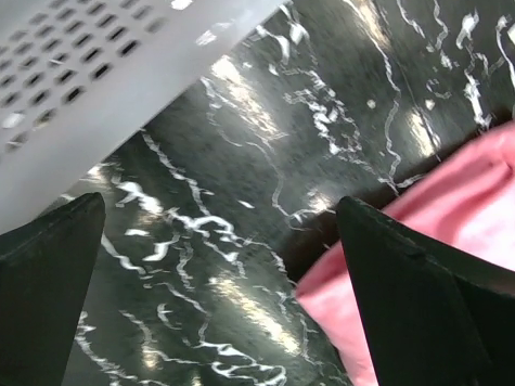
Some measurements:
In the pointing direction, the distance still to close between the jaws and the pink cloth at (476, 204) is 8.1 cm.
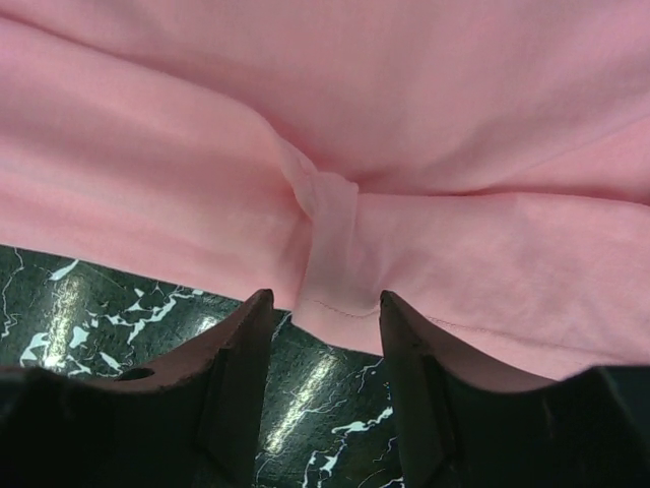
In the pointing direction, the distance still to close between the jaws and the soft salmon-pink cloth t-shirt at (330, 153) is 4.4 cm.
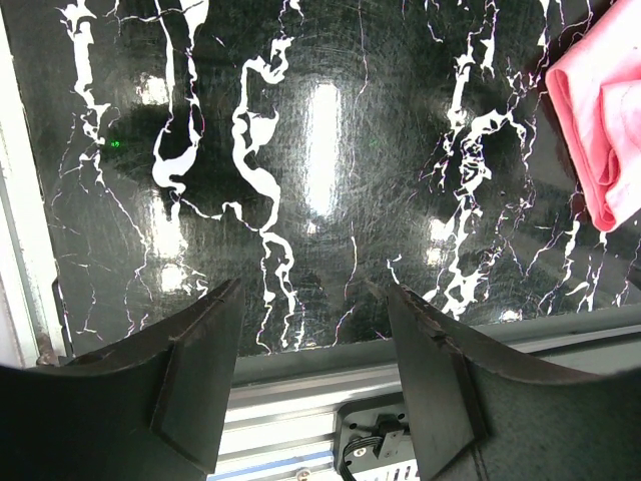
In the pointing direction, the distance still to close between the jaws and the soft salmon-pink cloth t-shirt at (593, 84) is 15.3 cm.
